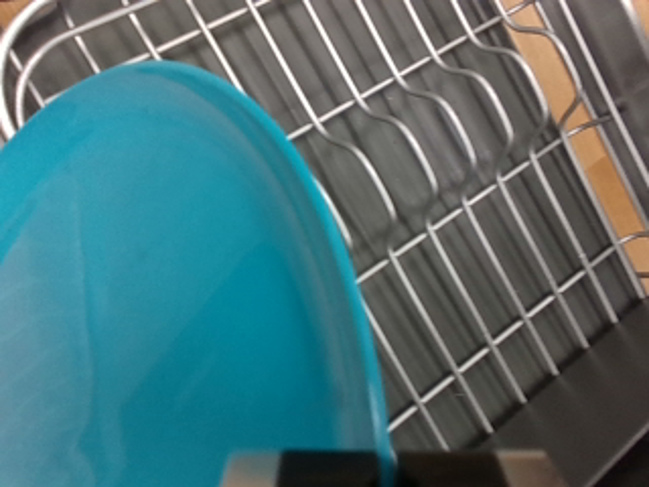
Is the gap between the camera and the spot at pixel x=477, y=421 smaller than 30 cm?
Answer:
nope
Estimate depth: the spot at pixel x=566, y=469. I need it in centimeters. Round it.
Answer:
33 cm
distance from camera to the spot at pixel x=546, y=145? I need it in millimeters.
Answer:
424 mm
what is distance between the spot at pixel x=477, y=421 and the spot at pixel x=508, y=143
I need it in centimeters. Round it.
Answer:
18 cm
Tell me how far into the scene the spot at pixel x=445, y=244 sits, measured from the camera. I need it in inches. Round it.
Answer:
16 in
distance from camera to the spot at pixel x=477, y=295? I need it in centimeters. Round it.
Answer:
40 cm
